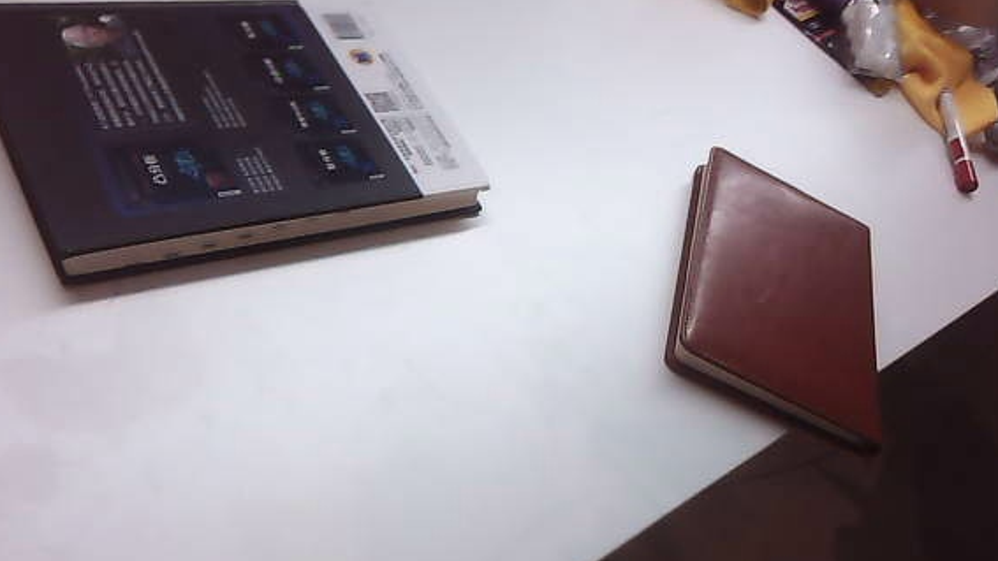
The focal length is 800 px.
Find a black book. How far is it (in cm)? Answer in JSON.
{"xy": [173, 131], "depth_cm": 42.1}
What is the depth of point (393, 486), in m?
0.38
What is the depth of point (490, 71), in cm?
59.7
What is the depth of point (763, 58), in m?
0.77
